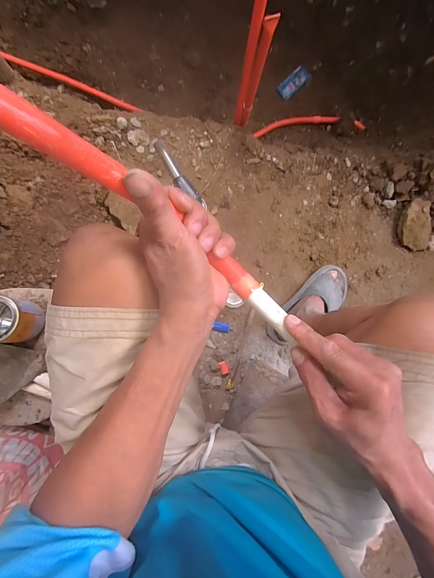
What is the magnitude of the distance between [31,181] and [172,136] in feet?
1.238

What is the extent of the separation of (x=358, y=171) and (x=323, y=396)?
0.860 metres

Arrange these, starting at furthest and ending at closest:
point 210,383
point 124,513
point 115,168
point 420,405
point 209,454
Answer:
point 210,383, point 209,454, point 420,405, point 124,513, point 115,168

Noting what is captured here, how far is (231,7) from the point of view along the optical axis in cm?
95.9

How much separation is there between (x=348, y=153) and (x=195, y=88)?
1.989ft

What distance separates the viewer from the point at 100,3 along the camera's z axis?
962mm

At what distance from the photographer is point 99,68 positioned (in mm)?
1024

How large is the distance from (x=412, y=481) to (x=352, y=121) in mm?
1139

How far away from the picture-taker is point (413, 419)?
281mm

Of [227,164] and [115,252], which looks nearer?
[115,252]

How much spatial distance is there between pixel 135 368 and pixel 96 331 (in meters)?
0.049

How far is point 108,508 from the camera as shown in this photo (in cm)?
23.3

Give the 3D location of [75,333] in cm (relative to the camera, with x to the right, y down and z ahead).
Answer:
(-12.9, 4.1, 25.1)

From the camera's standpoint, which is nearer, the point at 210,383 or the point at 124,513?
the point at 124,513

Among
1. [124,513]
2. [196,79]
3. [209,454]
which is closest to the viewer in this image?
[124,513]

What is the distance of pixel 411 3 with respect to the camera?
0.842 m

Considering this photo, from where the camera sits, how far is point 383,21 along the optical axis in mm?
892

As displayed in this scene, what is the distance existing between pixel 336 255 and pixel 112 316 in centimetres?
75.3

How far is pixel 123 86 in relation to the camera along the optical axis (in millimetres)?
1044

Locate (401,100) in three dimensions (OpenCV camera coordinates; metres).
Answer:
(0.639, -0.651, 0.958)

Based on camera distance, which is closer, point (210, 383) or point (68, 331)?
point (68, 331)

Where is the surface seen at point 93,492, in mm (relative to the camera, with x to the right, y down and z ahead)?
(-101, 167, 227)

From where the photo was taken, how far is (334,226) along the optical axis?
847 millimetres
